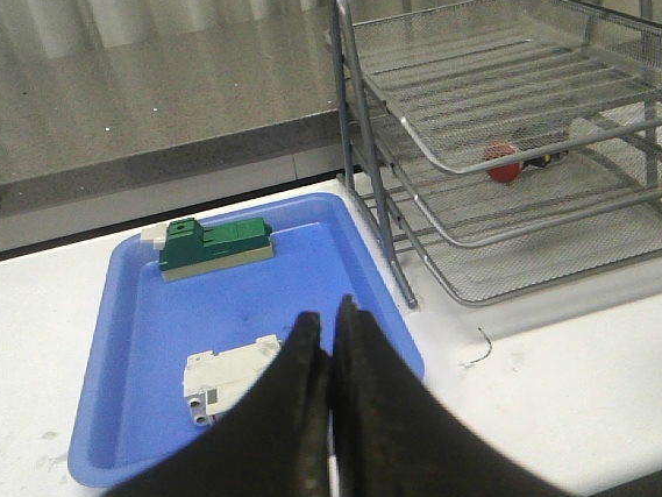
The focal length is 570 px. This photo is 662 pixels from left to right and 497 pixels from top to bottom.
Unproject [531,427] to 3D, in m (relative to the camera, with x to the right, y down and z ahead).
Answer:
(0.138, 0.124, 0.404)

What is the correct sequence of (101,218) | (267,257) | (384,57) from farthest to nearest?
(101,218) > (384,57) > (267,257)

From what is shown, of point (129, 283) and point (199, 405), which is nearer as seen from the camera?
point (199, 405)

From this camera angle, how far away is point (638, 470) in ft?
1.204

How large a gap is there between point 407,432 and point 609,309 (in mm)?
473

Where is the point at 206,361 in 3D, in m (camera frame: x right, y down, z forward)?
(-0.096, 0.087, 0.450)

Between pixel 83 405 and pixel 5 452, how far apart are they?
0.078 metres

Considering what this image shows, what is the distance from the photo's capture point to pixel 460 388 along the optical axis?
1.451 feet

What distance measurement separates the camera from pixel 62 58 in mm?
1118

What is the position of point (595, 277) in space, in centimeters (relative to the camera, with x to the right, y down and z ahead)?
(23.7, 2.6, 51.8)

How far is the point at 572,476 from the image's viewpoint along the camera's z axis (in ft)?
1.218

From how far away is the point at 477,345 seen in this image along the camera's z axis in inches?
18.68

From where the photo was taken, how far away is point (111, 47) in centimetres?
114.4

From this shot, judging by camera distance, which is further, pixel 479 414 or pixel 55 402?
pixel 55 402

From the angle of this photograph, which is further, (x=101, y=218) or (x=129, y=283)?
(x=101, y=218)

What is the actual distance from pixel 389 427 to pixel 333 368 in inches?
1.49

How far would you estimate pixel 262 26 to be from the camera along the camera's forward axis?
1.117 metres

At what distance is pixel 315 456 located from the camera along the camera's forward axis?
0.070m

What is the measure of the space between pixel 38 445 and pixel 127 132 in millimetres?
411

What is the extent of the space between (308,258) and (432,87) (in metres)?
0.213

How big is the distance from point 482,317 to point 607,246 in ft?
0.481

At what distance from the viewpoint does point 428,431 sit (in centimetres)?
7.0

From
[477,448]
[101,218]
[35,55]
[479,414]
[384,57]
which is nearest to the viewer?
[477,448]
